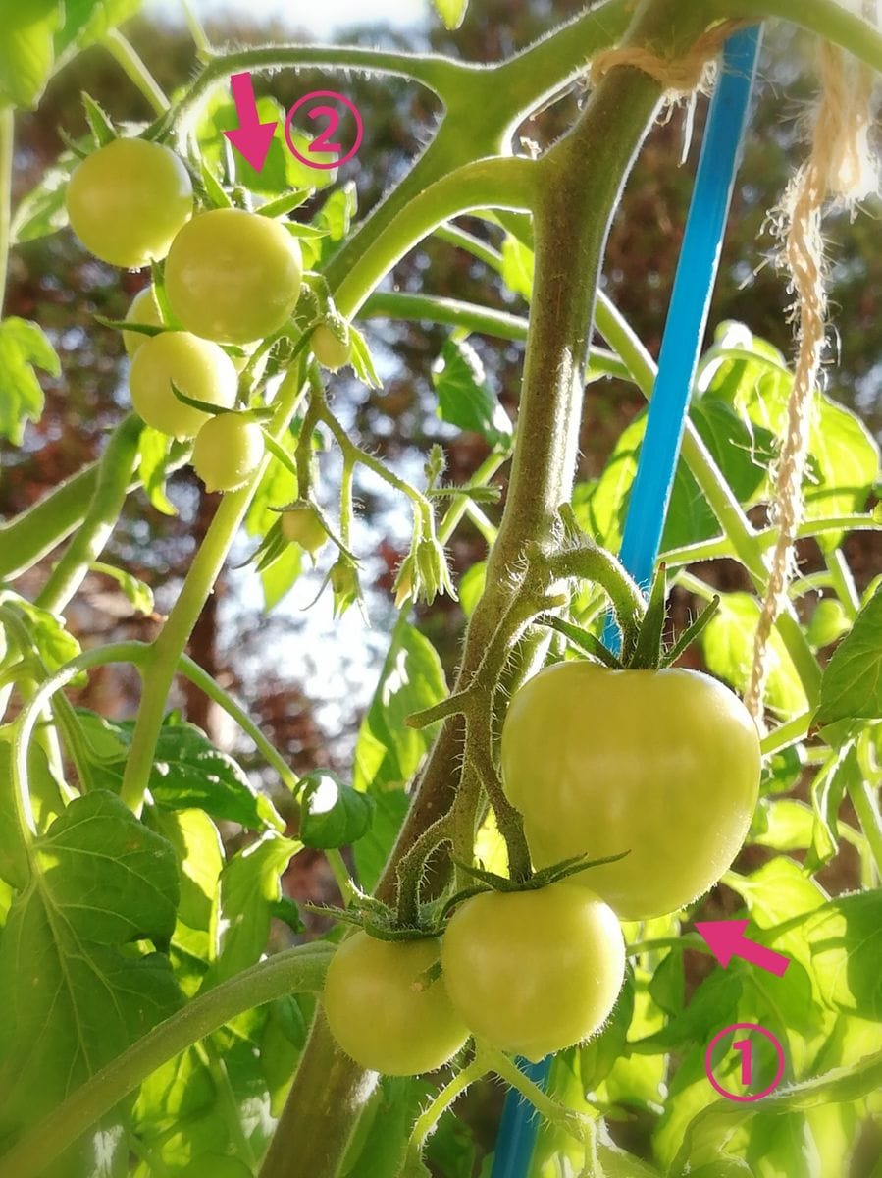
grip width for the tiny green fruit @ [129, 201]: 30 mm
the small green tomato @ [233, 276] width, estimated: 31 mm
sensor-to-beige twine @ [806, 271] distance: 452 mm
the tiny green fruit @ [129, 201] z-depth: 382 mm
